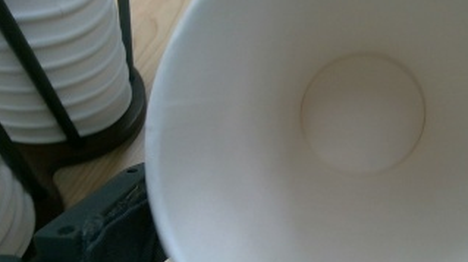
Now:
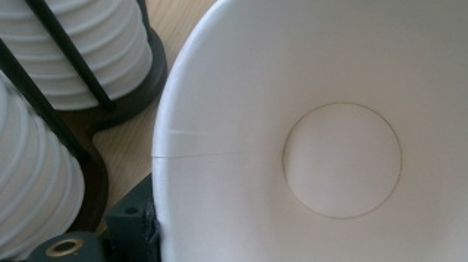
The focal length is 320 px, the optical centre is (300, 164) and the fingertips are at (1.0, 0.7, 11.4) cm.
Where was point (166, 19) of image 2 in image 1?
[151, 61]
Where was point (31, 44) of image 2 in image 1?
out of view
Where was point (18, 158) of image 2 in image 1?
out of view
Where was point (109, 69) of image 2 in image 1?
[83, 105]
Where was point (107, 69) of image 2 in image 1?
[81, 105]
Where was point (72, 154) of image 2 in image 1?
[26, 190]
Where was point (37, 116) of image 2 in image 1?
out of view
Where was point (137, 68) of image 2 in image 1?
[114, 105]
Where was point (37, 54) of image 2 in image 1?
[4, 85]
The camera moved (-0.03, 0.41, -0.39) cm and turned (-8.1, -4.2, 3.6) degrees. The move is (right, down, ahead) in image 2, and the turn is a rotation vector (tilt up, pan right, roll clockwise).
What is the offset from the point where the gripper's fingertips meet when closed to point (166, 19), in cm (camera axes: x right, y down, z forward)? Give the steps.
In image 1: (151, 61)
Lens distortion: small
Without the rotation = (151, 61) rotated by (8.1, 4.2, -3.6) degrees = (164, 22)
Parallax in y = 22 - 19 = 3 px, too small to triangulate
Depth by eye ~ 26.0 cm
Right of the camera ~ -11.0 cm
Down from the camera ~ -11.9 cm
From the fingertips = (right, down, depth) - fingertips = (-11.0, -11.9, 26.0) - (1.0, 0.7, 11.4) = (-12.0, -12.6, 14.6) cm
Would the fingertips close on that exact spot? no
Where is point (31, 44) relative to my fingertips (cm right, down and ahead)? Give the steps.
In image 1: out of view, so can't triangulate
Depth by eye ~ 15.0 cm
Right of the camera ~ -12.8 cm
Down from the camera ~ -5.7 cm
From the fingertips = (right, down, depth) - fingertips = (-12.8, -5.7, 15.0) - (1.0, 0.7, 11.4) = (-13.8, -6.4, 3.6) cm
Would the fingertips close on that exact spot? no
